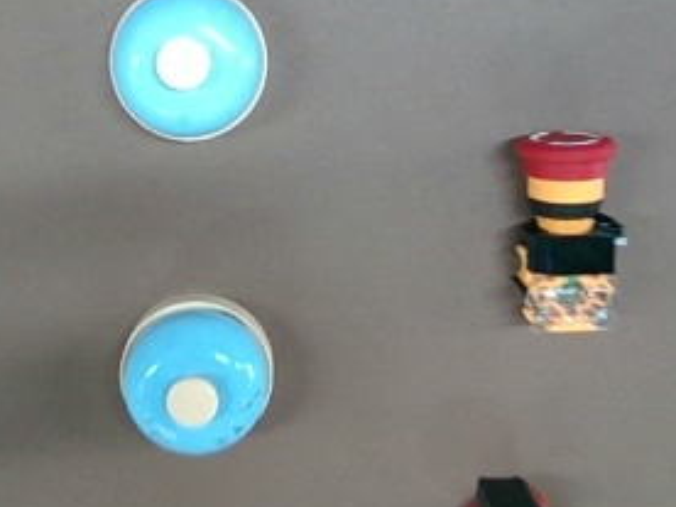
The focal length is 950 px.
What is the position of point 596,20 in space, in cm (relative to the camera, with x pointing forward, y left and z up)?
(38.7, -10.5, 9.5)

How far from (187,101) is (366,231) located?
97 mm

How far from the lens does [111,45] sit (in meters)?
0.378

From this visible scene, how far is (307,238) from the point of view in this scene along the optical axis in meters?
0.401

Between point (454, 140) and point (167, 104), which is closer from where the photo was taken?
point (167, 104)

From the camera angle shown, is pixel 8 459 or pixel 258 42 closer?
pixel 258 42

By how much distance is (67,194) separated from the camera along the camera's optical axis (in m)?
0.391

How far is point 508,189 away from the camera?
40.0 cm

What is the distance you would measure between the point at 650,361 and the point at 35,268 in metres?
0.264

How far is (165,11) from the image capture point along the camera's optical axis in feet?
1.138

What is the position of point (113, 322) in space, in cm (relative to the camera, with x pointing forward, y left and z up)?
(40.5, 9.6, -2.9)

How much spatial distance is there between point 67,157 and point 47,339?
7.9 centimetres

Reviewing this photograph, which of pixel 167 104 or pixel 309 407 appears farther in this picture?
pixel 309 407

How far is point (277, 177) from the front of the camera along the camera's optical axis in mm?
395

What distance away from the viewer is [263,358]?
0.388 metres

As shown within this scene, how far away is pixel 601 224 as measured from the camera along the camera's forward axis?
1.260 feet

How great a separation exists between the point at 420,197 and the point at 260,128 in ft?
0.237
